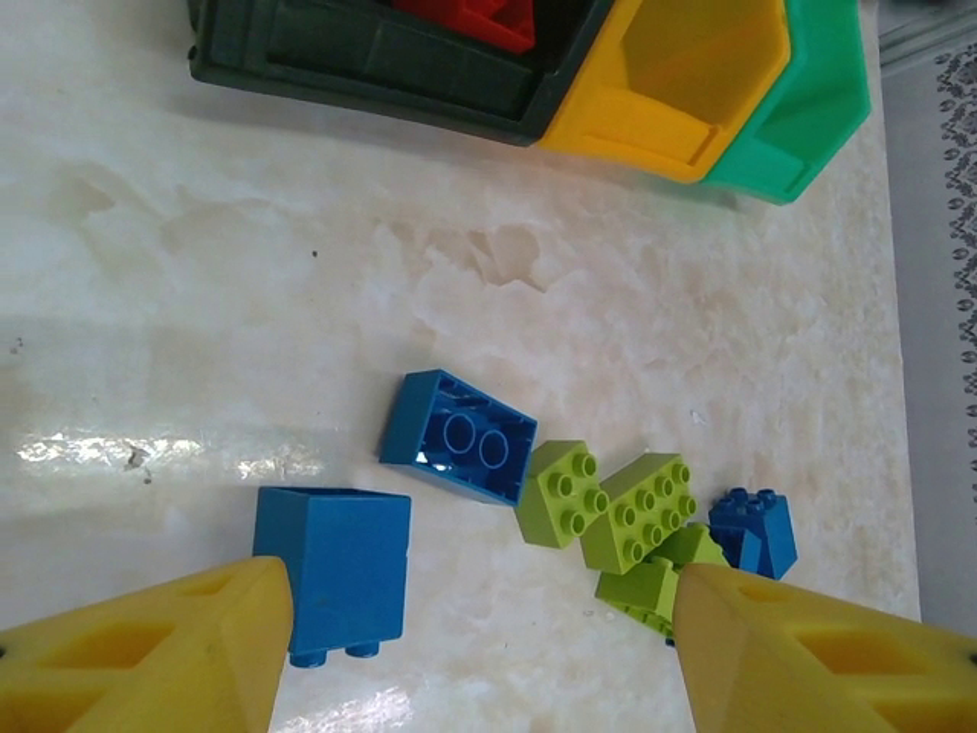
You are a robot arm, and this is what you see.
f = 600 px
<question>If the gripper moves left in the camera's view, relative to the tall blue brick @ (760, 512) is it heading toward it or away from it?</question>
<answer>away from it</answer>
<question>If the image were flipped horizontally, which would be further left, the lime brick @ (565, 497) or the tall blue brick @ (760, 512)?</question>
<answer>the tall blue brick</answer>
